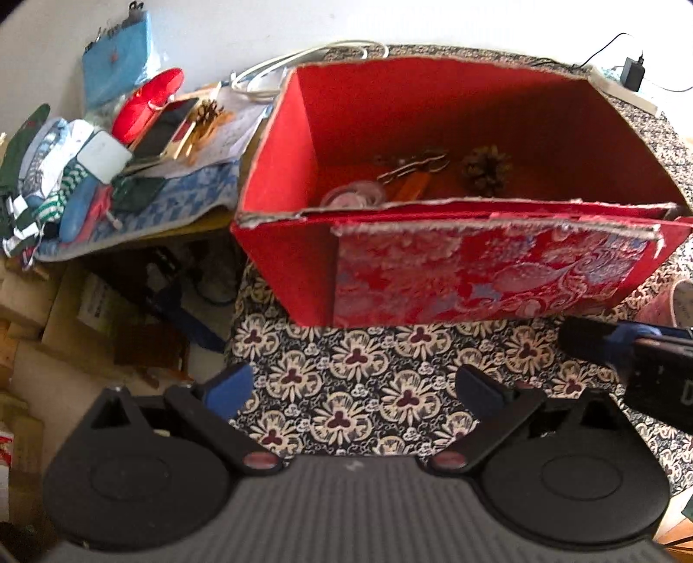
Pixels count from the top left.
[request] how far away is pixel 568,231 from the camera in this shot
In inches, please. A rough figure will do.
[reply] approx. 5 inches
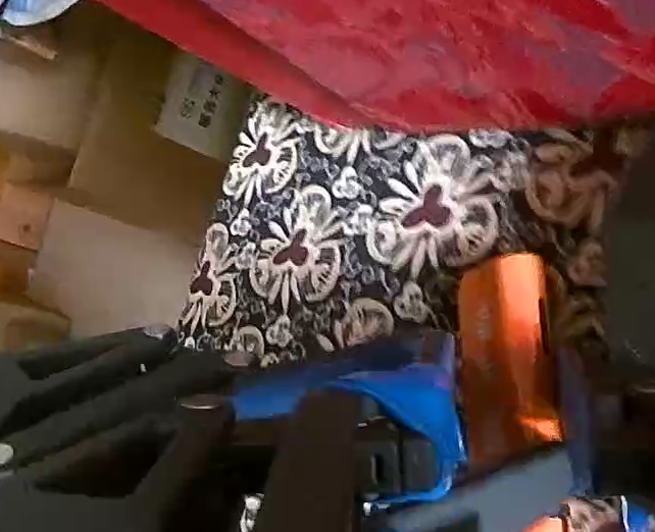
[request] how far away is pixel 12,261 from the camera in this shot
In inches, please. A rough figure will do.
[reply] approx. 90 inches
